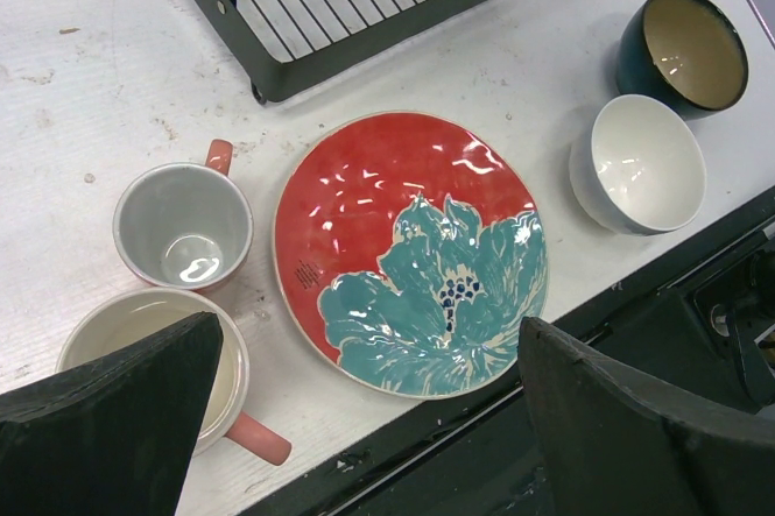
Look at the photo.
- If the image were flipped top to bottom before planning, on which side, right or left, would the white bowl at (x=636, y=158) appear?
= right
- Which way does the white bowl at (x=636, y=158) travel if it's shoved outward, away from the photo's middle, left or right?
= right
